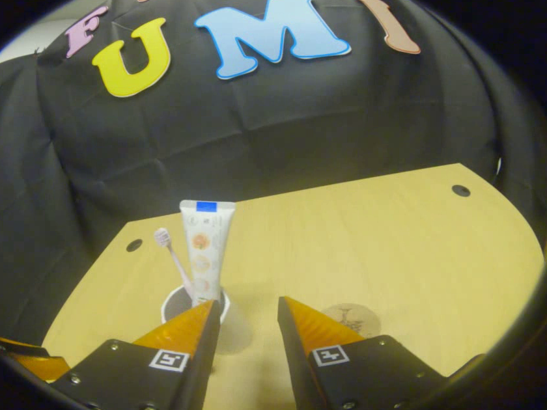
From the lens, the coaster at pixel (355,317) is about 18.8 cm away.
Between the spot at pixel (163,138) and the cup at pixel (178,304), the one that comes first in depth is the cup at pixel (178,304).
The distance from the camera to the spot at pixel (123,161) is 55.3 cm.
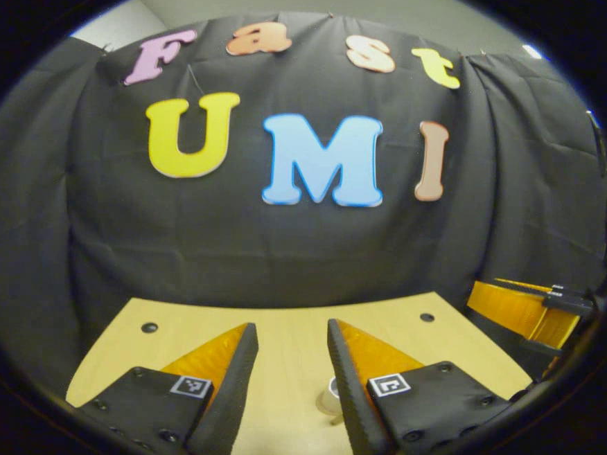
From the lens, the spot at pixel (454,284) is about 70.8 cm away.
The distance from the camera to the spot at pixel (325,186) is 57.1 cm.
